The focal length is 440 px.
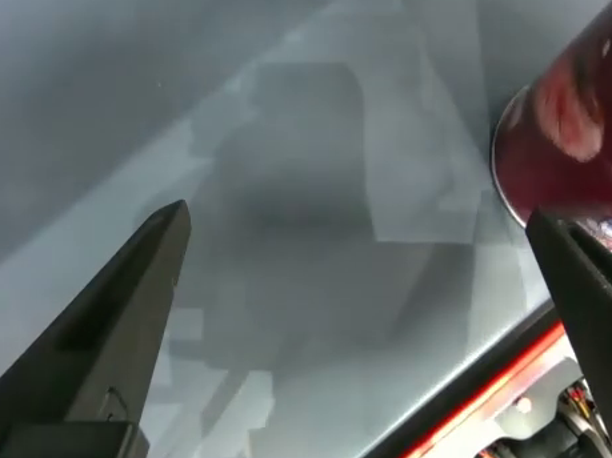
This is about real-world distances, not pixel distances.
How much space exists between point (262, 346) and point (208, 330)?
21 millimetres

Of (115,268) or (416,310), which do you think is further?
(416,310)

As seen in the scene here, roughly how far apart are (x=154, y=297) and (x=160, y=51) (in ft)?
0.39

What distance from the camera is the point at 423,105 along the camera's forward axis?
163 millimetres

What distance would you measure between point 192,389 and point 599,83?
0.15 metres

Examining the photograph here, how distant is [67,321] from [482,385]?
12.6cm

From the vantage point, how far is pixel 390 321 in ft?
0.50

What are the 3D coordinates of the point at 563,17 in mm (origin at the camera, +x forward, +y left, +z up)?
(161, -97, 80)

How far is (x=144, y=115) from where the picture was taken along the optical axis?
7.02 inches

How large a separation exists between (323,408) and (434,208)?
0.08 meters

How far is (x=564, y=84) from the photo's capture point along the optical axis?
0.11m

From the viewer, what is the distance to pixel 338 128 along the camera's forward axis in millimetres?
167

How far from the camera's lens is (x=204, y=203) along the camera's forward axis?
0.17 m

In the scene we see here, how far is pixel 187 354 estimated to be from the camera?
0.16 meters

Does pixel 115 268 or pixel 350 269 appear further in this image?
pixel 350 269

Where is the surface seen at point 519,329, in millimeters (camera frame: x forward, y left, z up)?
(146, -74, -35)

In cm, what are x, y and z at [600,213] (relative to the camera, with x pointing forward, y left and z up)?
(11.1, -7.8, 0.4)

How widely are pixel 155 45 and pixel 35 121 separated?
2.28 inches

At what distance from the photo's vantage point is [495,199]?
0.15 meters

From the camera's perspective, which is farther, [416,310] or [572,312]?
[416,310]

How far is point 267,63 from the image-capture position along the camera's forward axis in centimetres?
17.4
